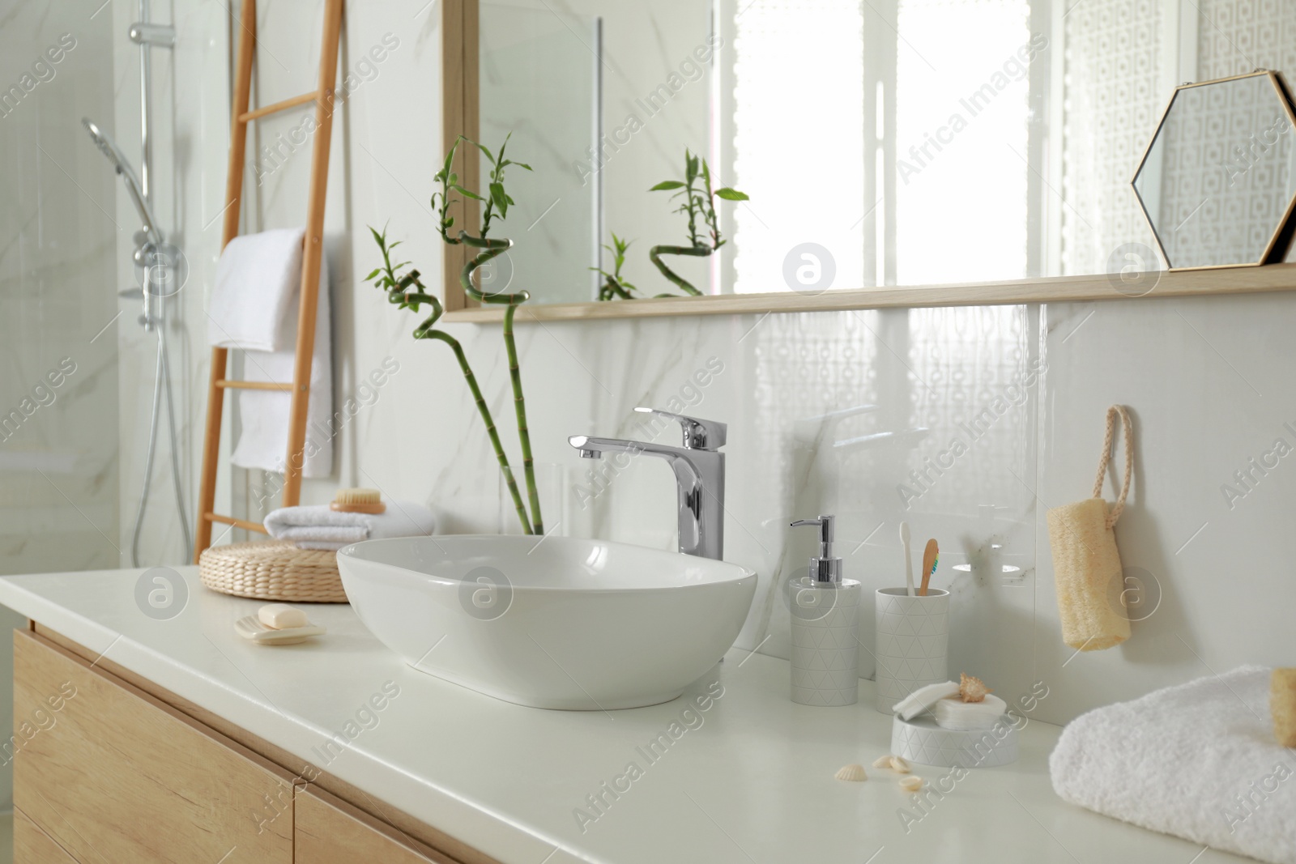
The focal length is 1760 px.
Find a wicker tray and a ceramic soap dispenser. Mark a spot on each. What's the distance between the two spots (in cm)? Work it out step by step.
Wicker tray: at (272, 572), depth ≈ 231.0 cm
Ceramic soap dispenser: at (824, 627), depth ≈ 183.6 cm
Gap in the image plane ≈ 67.8 cm
Depth gap = 231.0 - 183.6 = 47.4 cm
Distance = √(gap in the image plane² + depth gap²) = √(67.8² + 47.4²) = 82.7 cm
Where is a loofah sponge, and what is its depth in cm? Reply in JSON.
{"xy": [1088, 576], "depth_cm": 172.7}
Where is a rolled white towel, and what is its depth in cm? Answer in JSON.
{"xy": [347, 525], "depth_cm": 240.9}
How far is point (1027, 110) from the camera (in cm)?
180.1
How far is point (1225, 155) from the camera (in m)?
1.673
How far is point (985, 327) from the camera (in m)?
1.840
